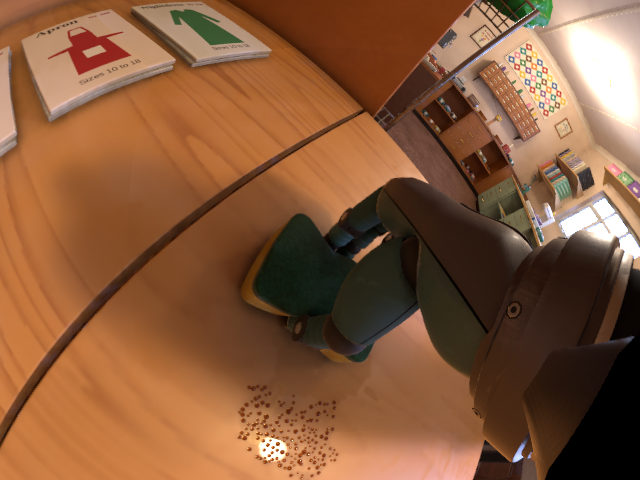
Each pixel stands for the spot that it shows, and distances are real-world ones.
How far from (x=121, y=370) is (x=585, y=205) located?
13.735 feet

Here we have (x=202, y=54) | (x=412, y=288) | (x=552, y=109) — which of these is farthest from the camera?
(x=552, y=109)

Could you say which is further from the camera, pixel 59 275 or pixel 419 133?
pixel 419 133

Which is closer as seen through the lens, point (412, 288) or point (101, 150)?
point (412, 288)

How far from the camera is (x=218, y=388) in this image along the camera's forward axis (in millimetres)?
117

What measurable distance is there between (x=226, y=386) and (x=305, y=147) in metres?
0.23

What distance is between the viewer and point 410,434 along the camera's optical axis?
176mm

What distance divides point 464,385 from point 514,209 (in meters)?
3.62

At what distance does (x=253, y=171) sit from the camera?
0.20 meters

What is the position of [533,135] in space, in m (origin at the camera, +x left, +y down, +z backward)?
(-3.357, -1.643, -2.569)

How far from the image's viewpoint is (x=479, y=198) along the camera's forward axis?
3.23 metres

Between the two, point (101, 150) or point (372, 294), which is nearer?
point (372, 294)

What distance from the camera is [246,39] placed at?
0.26m

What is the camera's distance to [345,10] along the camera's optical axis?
279 mm

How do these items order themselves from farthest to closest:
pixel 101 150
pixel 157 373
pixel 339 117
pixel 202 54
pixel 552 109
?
pixel 552 109
pixel 339 117
pixel 202 54
pixel 101 150
pixel 157 373

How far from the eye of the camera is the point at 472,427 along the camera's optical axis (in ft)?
0.78

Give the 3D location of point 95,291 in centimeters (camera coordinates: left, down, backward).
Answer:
(12.8, 2.9, -9.6)

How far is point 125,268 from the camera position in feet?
0.37

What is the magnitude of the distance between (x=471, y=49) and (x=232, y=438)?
14.784ft

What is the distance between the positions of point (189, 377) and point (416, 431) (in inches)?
8.61

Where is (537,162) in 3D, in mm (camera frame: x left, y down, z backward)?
(-3736, -1331, -2891)

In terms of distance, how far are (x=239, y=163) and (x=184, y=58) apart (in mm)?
162

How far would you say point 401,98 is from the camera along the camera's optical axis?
1884 mm
